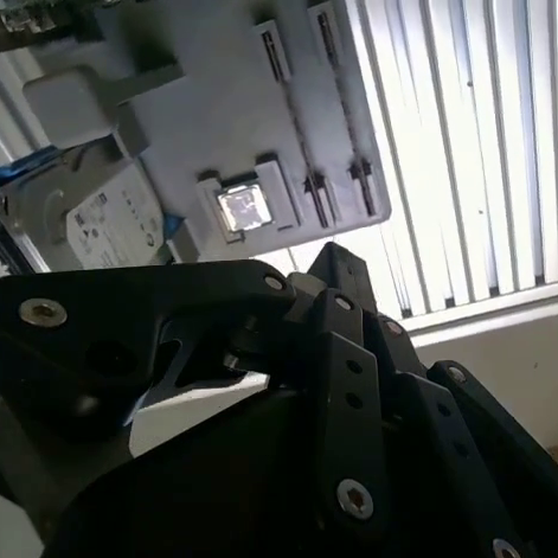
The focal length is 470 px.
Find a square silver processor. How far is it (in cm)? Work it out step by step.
Pixel: (244, 206)
Edges: (223, 215), (266, 200)
Apparent span = √((266 − 223)² + (215 − 200)²) = 46 px
Real span ≈ 3.5 cm
Depth = focal length × real span / apparent span = 470 × 3.5 / 46 = 35.8 cm
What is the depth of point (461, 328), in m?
0.431
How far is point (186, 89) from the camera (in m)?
0.321
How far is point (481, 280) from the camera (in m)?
0.409
